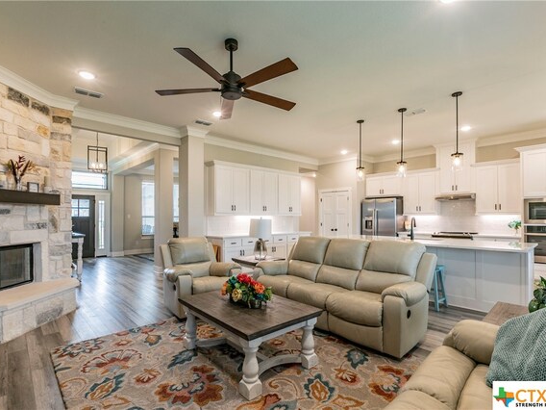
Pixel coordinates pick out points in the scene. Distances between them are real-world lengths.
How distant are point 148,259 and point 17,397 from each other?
6.55 meters

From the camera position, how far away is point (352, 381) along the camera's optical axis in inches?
91.9

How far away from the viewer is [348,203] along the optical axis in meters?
7.69

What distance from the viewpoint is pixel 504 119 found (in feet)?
16.3

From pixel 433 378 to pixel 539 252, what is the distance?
207 inches

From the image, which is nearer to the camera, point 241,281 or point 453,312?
point 241,281

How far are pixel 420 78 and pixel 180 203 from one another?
14.6 feet

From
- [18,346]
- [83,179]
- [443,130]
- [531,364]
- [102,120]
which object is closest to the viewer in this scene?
[531,364]

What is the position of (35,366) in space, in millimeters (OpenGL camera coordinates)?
(-2117, -1432, -2545)

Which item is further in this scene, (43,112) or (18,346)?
(43,112)

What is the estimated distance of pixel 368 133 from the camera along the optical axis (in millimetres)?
5790

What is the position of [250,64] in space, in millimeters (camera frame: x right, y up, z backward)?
(-248, 1528, -3150)

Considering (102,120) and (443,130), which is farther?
(443,130)

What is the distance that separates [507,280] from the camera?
3729mm

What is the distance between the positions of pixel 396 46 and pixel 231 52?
160 centimetres

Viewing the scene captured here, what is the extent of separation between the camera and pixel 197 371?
2464 millimetres

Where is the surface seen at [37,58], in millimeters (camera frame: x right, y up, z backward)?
(-2469, 1539, -3004)

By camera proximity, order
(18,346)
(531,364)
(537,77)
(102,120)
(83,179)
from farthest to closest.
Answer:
(83,179) > (102,120) > (537,77) > (18,346) > (531,364)

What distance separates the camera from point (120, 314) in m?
3.90

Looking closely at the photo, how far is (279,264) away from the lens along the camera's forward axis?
4.11 meters

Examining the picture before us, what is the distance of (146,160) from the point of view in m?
7.25

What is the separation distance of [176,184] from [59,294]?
6456 millimetres

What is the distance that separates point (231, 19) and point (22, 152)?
10.4 feet
